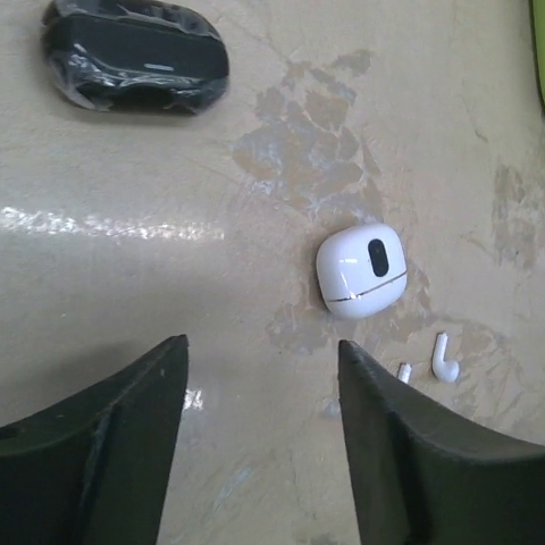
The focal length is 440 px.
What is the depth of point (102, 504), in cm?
7.7
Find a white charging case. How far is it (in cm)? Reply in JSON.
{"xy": [360, 260], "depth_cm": 21.1}
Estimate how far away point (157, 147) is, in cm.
17.5
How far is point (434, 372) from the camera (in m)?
0.282
